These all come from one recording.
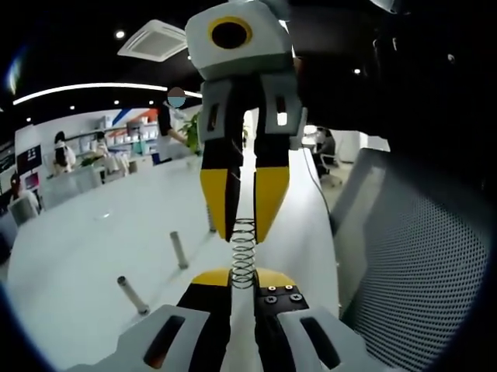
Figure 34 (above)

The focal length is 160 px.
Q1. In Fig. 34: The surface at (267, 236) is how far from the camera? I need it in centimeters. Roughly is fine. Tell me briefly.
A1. Its depth is about 28cm.

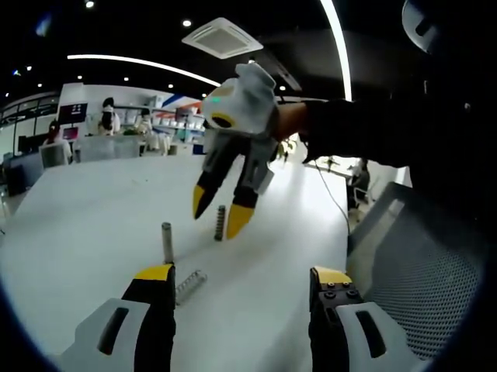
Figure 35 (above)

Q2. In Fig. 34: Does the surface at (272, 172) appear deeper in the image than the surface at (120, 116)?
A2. no

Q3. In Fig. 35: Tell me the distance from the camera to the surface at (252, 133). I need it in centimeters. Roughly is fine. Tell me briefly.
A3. The camera is 17cm from the surface at (252, 133).

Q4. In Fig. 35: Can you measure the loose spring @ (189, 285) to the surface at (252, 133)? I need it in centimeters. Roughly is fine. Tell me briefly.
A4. Straight line: 18cm.

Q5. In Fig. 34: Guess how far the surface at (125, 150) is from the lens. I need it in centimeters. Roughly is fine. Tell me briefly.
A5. About 332cm.

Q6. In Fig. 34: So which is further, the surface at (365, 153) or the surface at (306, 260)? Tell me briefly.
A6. the surface at (365, 153)

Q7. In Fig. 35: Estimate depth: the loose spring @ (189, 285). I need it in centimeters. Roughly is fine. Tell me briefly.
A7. About 15cm from the camera.

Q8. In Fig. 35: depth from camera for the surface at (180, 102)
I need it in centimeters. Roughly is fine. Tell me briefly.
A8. The depth is 410cm.

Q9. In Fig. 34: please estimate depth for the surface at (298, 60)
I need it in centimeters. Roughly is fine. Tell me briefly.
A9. It's 15cm away.

